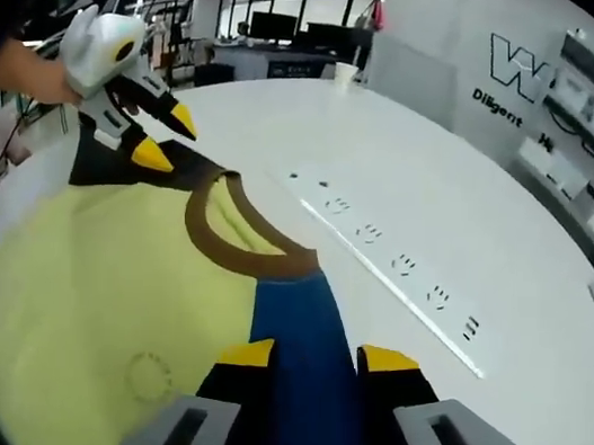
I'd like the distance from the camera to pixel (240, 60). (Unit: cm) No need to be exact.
184 centimetres
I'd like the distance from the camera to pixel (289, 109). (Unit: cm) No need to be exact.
42 centimetres
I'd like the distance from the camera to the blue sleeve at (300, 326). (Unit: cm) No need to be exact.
13 centimetres
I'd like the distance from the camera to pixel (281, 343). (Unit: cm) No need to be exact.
13 centimetres
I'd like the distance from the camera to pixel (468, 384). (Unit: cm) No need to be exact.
11 centimetres
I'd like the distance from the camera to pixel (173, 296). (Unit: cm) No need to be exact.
14 centimetres
